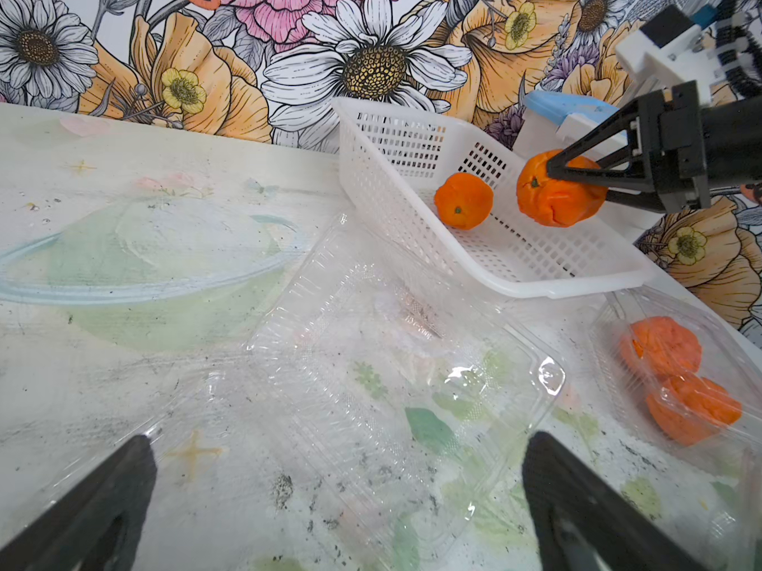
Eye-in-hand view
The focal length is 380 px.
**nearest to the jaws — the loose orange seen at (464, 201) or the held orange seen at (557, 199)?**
the held orange

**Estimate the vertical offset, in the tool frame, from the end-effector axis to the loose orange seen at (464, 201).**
down by 3.6 inches

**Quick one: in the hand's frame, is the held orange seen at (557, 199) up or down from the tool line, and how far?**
down by 1.2 inches

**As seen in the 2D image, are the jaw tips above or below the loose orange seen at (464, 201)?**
below

